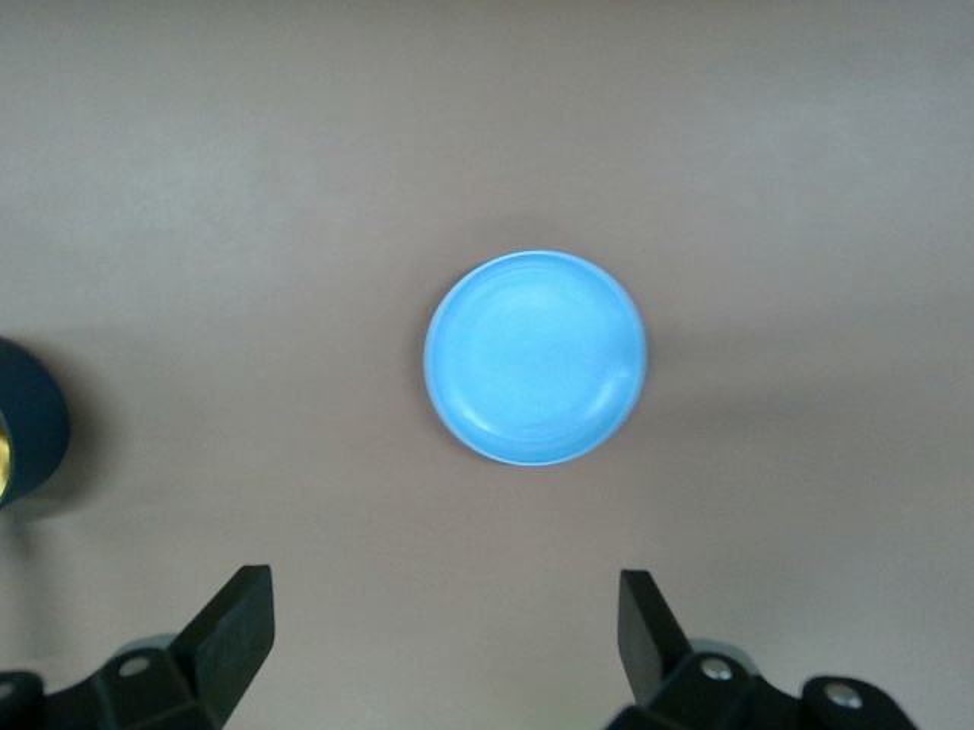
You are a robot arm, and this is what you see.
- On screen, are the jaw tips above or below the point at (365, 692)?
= above
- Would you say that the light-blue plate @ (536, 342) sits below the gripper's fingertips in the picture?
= no
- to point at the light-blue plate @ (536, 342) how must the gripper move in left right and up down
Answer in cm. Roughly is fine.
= right 6 and up 4
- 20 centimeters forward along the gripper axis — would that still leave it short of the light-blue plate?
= yes
